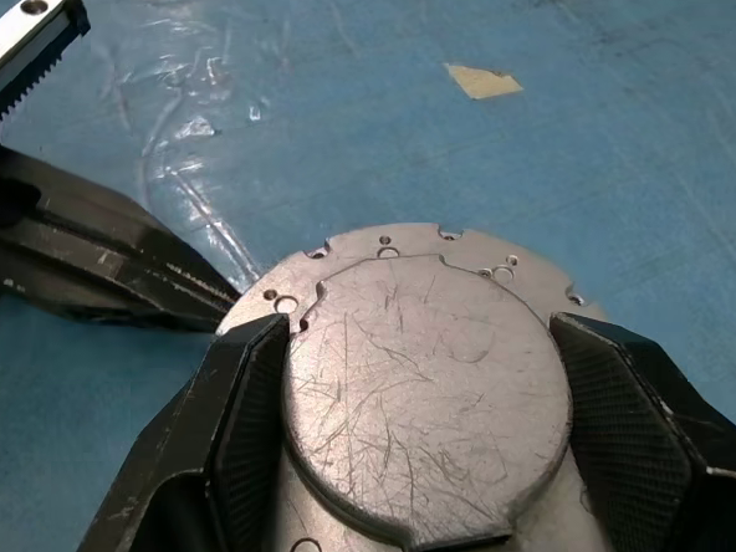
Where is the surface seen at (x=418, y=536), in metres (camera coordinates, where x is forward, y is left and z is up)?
(0.071, -0.007, -0.038)

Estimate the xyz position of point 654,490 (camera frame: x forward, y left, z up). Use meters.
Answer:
(0.066, -0.039, -0.029)

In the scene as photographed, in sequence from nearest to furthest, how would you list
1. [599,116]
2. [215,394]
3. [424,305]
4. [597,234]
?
[215,394]
[424,305]
[597,234]
[599,116]

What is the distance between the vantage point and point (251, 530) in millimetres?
72

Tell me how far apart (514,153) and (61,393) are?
17.7 centimetres

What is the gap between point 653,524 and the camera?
0.066m

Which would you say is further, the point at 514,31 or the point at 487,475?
the point at 514,31

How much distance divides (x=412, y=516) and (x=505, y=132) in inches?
6.57

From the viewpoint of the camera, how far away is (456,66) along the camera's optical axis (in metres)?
0.224

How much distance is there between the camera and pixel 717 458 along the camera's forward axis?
2.35 inches

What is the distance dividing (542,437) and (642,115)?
0.589 feet

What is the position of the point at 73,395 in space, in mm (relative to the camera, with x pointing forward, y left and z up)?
(140, 85, -35)

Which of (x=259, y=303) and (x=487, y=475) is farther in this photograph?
(x=259, y=303)

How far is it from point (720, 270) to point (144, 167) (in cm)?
21.2

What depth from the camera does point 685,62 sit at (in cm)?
23.0

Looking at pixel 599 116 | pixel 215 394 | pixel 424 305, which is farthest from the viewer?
pixel 599 116

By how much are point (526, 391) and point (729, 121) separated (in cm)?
19.2

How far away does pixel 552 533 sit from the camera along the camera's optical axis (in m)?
0.077

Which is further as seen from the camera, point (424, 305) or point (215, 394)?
point (424, 305)

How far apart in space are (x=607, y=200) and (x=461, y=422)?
133mm

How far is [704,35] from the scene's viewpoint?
9.56 inches

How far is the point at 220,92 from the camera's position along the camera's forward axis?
21.4 cm

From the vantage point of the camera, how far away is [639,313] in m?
0.156
